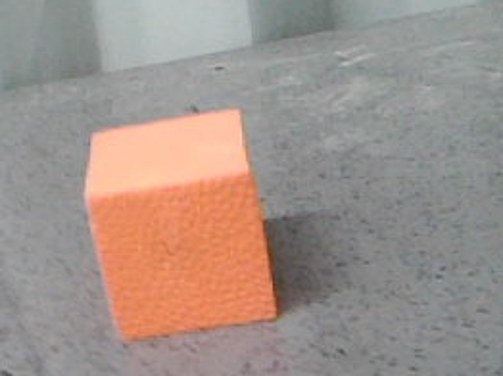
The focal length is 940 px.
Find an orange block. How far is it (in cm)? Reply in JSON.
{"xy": [173, 210], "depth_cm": 32.7}
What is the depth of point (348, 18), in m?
0.669
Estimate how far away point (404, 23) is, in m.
0.639
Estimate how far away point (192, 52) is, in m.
0.666
